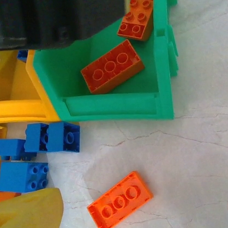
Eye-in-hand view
Q: If I wanted my jaws lined up with the loose orange brick located at (119, 201), how far would I slide sideways? Answer in millimeters.
A: left: 24 millimeters
Q: how much further forward from the gripper tips to the green bin located at (116, 109)
Answer in millimeters.
A: around 118 millimeters
Q: vertical distance from gripper axis to the loose orange brick located at (119, 201) (tool frame)? Answer in millimeters.
A: down: 99 millimeters
